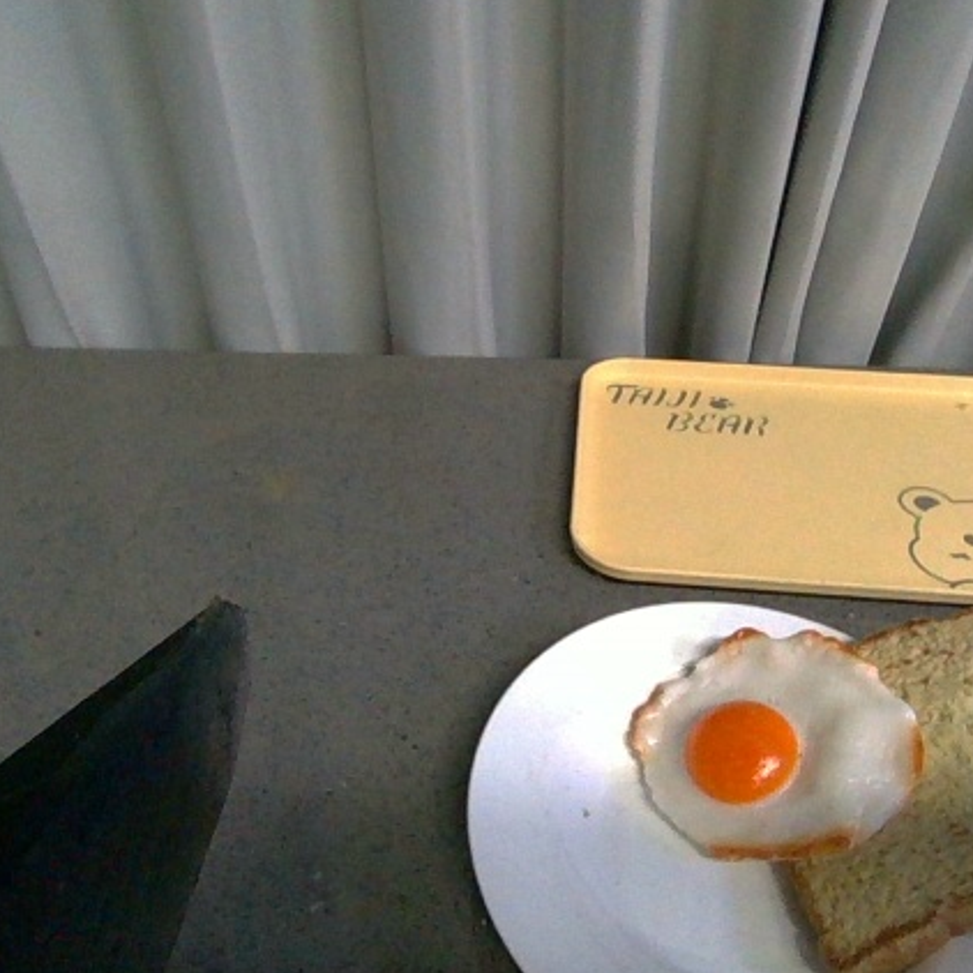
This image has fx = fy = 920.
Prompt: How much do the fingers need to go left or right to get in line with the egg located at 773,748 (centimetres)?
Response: 7.9 centimetres right.

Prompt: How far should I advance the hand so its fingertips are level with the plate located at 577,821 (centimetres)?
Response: ~15.5 centimetres.

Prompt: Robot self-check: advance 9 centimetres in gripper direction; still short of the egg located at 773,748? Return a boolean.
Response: True

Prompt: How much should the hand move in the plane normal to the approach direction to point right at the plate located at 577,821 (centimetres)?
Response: 1.0 centimetres right, then 23.3 centimetres down.

